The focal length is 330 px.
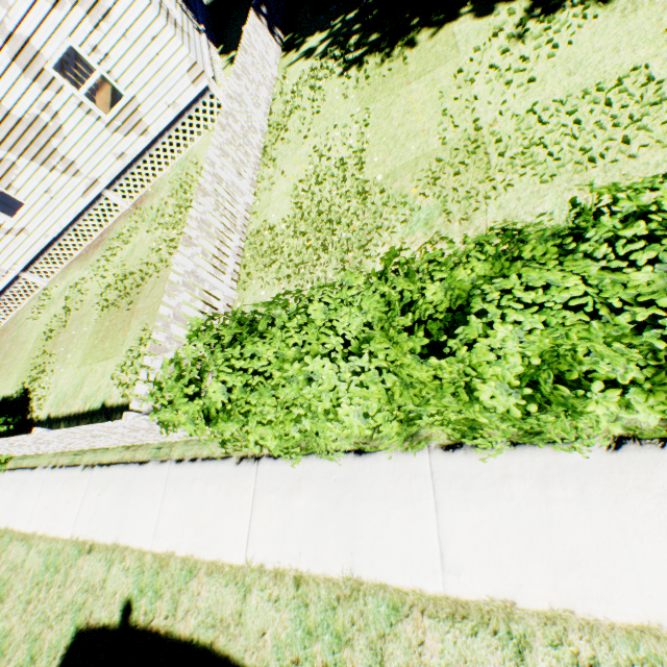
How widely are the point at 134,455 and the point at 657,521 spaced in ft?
21.5

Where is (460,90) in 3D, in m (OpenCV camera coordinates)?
(2.03, -3.89, 5.34)

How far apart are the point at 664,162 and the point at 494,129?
202 centimetres

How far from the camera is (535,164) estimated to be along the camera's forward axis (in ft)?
13.3

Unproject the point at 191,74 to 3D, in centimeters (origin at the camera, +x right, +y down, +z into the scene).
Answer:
(-403, -733, 944)

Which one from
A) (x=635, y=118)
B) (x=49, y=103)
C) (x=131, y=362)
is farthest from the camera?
(x=49, y=103)

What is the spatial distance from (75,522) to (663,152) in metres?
9.61

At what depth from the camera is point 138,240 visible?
10000mm

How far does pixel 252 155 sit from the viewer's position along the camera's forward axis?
7.57 metres

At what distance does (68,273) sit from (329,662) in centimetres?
1443

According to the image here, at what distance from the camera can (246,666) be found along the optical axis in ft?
10.9

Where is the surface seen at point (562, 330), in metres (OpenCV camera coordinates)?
(1.09, -0.01, 1.59)

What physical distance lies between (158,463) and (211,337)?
3.19 meters

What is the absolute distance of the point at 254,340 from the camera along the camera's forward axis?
9.18ft

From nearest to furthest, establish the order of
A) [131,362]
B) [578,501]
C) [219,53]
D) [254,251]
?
[578,501]
[254,251]
[131,362]
[219,53]

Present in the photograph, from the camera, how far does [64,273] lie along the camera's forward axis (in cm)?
1258

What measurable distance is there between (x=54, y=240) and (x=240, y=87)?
9270 millimetres

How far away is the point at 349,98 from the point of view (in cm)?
700

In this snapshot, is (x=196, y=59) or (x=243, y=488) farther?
(x=196, y=59)

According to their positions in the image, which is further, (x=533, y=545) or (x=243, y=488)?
(x=243, y=488)

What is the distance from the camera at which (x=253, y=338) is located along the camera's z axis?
2768 mm

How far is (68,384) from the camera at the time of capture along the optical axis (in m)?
8.41

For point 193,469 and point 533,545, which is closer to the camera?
point 533,545
